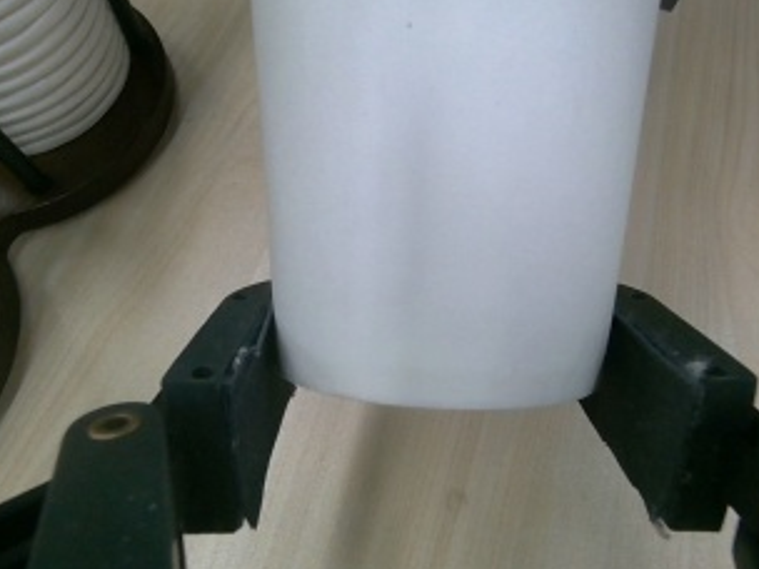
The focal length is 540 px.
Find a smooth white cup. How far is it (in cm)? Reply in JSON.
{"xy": [453, 93], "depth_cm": 6.2}
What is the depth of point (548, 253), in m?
0.07
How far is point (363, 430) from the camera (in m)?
0.16
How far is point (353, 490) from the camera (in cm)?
15.1
